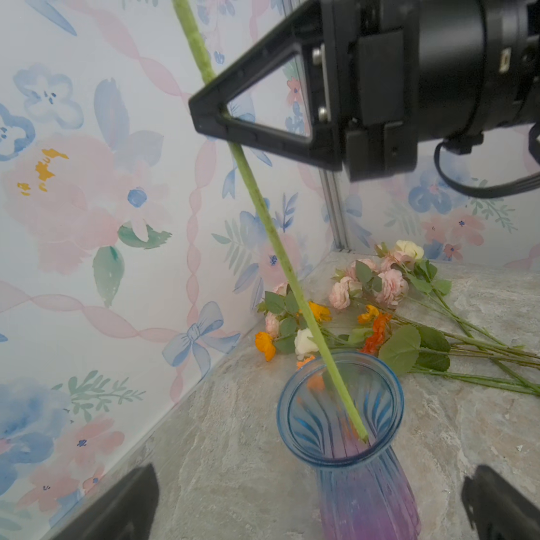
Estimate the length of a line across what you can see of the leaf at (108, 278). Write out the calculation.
Real size ≈ 9.0 cm
Edge pixels: (108, 246), (108, 306)
Apparent size = 306 - 246 = 60 px
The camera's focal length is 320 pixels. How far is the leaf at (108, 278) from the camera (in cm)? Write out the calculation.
Depth = focal length · real size / apparent size = 320 · 9.0 / 60 = 48.0 cm
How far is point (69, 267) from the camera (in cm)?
47.7
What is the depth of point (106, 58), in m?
0.474
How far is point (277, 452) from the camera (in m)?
0.485
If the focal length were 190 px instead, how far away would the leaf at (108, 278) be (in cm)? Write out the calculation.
Depth = focal length · real size / apparent size = 190 · 9.0 / 60 = 28.5 cm
